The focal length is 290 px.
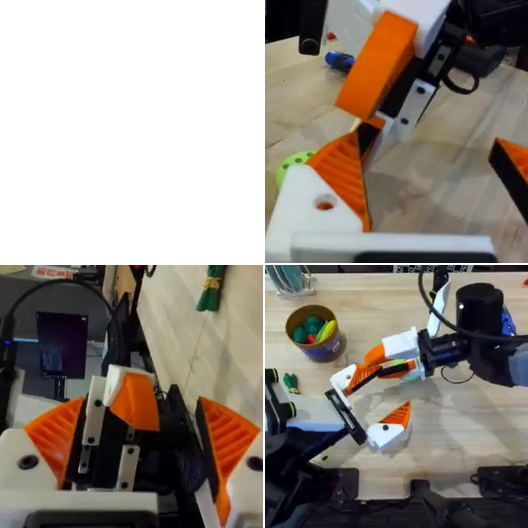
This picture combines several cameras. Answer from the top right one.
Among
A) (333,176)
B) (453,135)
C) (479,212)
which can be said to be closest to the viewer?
(333,176)

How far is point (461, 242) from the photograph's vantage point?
0.083 metres

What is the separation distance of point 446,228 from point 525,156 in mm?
236

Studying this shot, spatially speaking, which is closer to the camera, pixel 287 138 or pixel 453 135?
pixel 287 138

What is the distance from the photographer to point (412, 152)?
1.553 ft

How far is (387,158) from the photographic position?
1.464 ft

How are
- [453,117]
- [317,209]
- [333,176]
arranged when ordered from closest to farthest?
[317,209] < [333,176] < [453,117]

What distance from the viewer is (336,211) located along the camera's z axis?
0.319ft

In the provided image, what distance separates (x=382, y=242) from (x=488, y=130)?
0.533m

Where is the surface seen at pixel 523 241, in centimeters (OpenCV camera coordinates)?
(15.5, 13.6, 37.8)

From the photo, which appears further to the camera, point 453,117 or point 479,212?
point 453,117

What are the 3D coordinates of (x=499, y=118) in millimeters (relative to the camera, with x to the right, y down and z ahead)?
(212, -28, 635)

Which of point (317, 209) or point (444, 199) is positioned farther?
point (444, 199)

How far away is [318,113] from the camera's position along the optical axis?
50.2cm

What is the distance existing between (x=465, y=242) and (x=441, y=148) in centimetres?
41.9

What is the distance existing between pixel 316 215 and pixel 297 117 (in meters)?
0.414

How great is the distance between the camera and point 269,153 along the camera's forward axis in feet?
1.296

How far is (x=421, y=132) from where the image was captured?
52.8 cm

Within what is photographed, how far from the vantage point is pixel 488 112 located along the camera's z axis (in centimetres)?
64.5

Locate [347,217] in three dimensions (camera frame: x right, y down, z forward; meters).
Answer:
(-0.016, 0.029, 0.095)

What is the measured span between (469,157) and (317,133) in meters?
0.254

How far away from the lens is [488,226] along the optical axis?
15.10 inches

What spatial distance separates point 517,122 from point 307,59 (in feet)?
1.602
